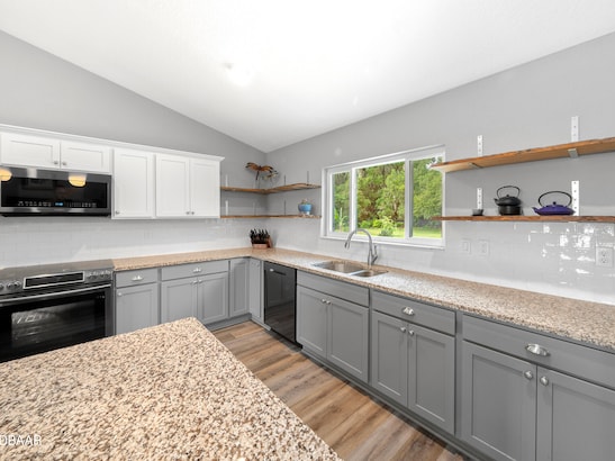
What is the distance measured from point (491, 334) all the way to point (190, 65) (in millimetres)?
3211

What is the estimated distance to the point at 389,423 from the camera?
6.34ft

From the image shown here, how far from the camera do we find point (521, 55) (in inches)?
73.4

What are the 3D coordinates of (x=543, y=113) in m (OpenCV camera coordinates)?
(1.59, -0.79, 1.85)

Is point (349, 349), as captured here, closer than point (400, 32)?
No

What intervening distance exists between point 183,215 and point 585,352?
11.9 ft

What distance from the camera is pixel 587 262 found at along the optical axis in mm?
1698

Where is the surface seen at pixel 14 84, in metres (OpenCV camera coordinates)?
(-2.84, -1.41, 2.81)

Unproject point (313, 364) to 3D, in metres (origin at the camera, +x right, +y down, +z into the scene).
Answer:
(0.06, 1.27, 2.66)

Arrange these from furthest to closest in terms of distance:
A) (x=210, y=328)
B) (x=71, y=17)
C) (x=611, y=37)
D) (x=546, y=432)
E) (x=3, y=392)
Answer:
(x=210, y=328)
(x=71, y=17)
(x=611, y=37)
(x=546, y=432)
(x=3, y=392)

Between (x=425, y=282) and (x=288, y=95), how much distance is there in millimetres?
2225

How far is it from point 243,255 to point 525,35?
10.6 ft

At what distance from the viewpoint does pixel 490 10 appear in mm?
1579

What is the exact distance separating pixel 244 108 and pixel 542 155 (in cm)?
289

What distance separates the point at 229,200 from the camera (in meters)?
4.21

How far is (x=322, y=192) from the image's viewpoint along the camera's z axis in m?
3.61

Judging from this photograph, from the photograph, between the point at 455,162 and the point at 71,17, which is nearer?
the point at 455,162

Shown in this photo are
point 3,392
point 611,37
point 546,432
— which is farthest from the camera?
point 611,37

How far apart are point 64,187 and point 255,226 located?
7.75ft

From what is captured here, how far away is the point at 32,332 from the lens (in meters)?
2.32

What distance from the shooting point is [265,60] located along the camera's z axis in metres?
2.42

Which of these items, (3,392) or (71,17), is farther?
(71,17)

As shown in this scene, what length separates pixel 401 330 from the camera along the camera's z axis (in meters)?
1.93
